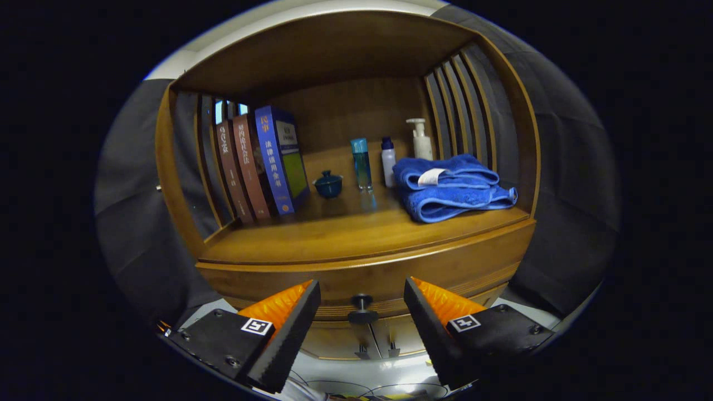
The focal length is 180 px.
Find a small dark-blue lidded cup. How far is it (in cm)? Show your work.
Position in the image: (328, 184)
Edge pixels: (316, 179), (341, 191)
Size in pixels = √((341 - 316)² + (191 - 179)²) = 28 px
True size ≈ 6.8 cm
Depth = focal length × true size / size in pixels = 180 × 6.8 / 28 = 43.7 cm
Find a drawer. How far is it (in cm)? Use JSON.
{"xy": [390, 273], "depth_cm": 18.2}
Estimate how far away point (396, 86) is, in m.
0.424
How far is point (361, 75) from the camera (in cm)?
38.8
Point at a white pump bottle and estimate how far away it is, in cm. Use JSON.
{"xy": [420, 140], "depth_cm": 41.9}
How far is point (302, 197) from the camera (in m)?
0.457
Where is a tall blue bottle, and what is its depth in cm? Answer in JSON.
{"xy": [361, 163], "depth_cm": 42.7}
